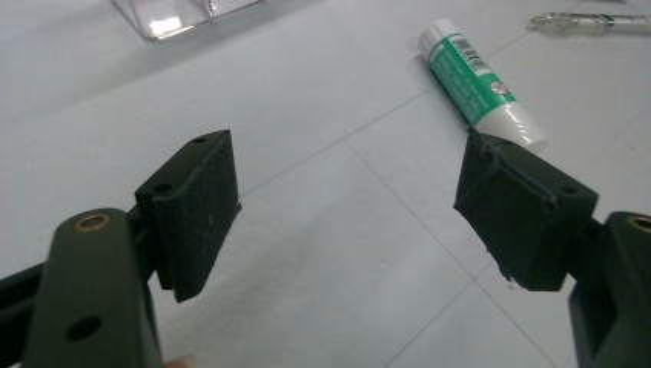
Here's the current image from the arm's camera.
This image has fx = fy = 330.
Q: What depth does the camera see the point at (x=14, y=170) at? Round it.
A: 0.15 meters
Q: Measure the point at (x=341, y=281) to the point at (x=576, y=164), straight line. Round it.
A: 0.15 meters
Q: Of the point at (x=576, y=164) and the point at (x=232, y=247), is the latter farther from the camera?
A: no
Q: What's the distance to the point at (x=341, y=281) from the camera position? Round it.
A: 0.14 meters
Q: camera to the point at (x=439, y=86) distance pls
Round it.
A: 0.21 meters
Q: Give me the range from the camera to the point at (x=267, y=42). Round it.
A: 0.21 meters
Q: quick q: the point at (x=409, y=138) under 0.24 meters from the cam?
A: yes
